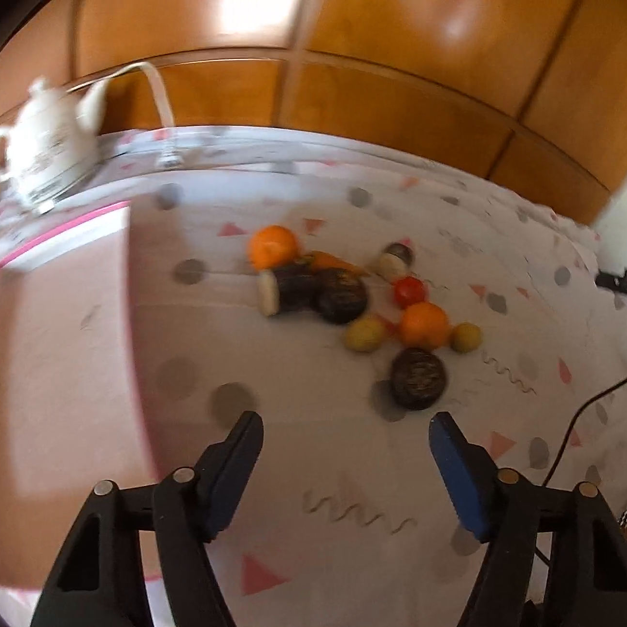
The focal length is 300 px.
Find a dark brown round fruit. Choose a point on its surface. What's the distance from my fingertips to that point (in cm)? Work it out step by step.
Where the fingertips would meet: pixel (345, 413), depth ≈ 13.1 cm
Dark brown round fruit: pixel (419, 378), depth ≈ 19.4 cm
Forward = object depth - fingertip depth = 19.4 - 13.1 = 6.3 cm
Right of the fingertips ≈ 4.9 cm
Down from the fingertips ≈ -0.7 cm
Total distance = √(forward² + right² + down²) = √(6.3² + 4.9² + (-0.7)²) = 8.0 cm
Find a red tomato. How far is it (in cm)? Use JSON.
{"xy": [409, 288], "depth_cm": 24.6}
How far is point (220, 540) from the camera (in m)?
0.124
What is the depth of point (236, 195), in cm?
27.9
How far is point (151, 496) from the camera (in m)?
0.063
